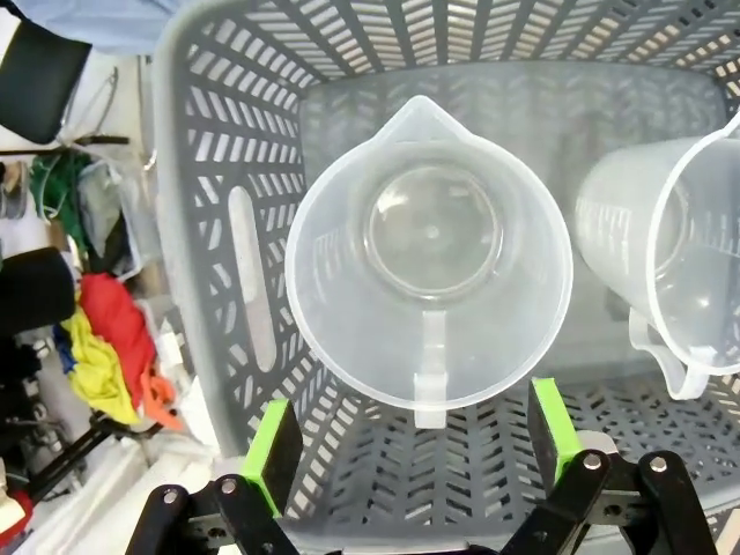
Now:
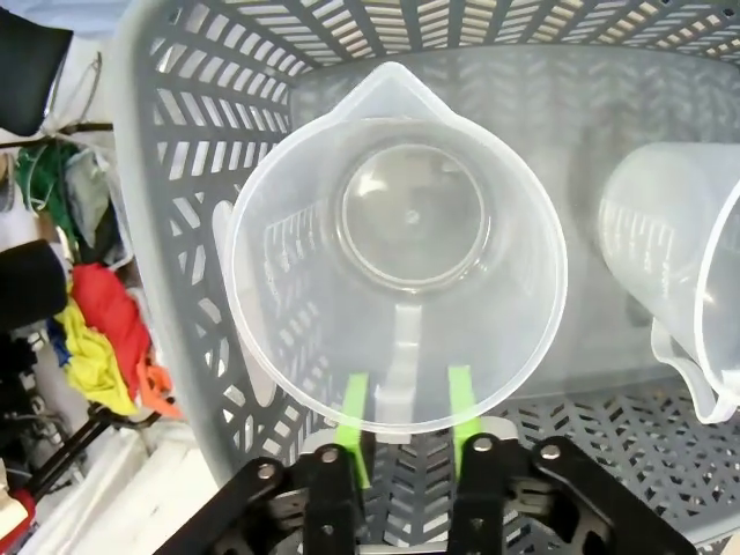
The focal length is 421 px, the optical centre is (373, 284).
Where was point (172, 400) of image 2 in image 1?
[175, 412]
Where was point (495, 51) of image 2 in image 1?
[481, 68]
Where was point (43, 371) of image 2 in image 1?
[46, 378]
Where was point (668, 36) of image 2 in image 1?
[636, 48]
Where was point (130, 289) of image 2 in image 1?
[137, 300]
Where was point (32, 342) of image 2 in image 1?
[38, 349]
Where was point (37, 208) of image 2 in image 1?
[49, 216]
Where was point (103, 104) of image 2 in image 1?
[118, 118]
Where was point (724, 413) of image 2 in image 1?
[694, 388]
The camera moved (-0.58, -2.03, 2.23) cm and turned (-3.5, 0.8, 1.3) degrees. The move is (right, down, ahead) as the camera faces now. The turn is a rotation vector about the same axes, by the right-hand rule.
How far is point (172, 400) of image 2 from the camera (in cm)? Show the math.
Same point in image 1: (175, 412)
Lens distortion: too large to triangulate
Estimated depth ≈ 125.2 cm
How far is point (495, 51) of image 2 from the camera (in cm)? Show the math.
Same point in image 1: (481, 68)
Lens distortion: too large to triangulate
Estimated depth ≈ 18.2 cm
